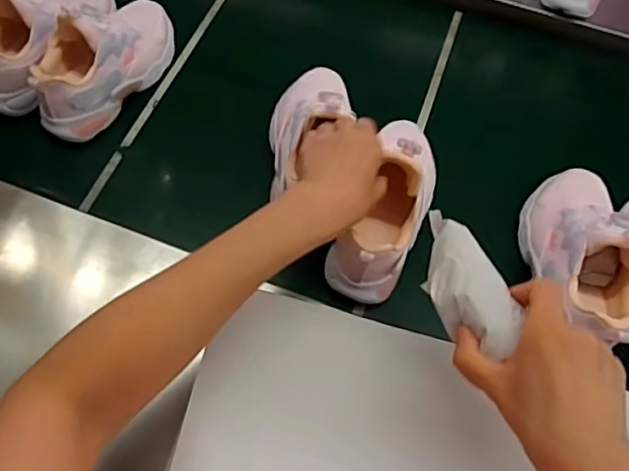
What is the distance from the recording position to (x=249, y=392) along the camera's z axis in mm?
426

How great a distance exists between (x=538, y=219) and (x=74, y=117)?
1.695 feet

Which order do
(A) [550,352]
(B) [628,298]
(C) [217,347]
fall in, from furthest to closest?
(B) [628,298] > (C) [217,347] > (A) [550,352]

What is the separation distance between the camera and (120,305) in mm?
354

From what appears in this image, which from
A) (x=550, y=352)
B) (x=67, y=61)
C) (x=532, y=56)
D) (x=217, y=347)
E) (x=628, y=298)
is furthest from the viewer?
(x=532, y=56)

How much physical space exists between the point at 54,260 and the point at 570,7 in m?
0.890

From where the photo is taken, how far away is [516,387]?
0.344 meters

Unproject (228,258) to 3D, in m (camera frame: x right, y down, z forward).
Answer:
(-0.063, 0.016, 0.387)

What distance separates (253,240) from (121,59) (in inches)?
13.34

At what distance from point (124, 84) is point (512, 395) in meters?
0.520

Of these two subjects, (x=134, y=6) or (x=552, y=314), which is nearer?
(x=552, y=314)

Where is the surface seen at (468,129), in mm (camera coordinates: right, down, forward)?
(233, -163, 854)

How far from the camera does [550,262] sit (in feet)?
1.788

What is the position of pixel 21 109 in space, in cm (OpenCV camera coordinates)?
(-34.8, -14.9, 61.4)

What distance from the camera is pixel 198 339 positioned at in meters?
0.375

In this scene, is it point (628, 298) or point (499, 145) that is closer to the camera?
point (628, 298)

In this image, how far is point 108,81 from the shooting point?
593 mm

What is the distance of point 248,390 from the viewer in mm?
426

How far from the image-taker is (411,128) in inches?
24.85

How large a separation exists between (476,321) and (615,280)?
0.249m

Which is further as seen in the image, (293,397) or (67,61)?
(67,61)

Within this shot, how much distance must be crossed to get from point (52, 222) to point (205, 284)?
62.5cm

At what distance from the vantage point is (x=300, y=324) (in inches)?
17.52
